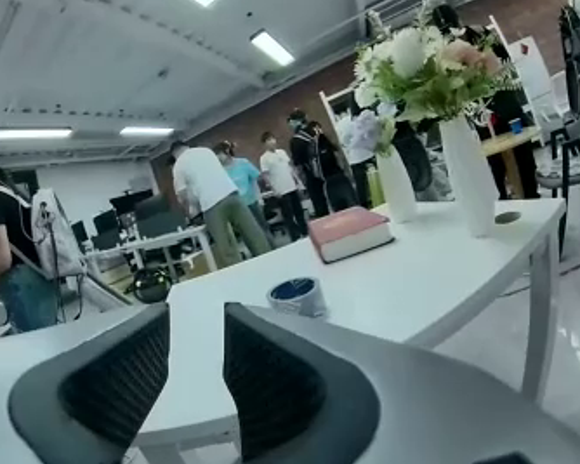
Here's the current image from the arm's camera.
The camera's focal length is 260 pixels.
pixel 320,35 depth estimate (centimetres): 349
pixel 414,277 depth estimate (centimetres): 46
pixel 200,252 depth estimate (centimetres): 249
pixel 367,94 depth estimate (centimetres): 44
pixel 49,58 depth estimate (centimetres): 144
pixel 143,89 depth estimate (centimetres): 298
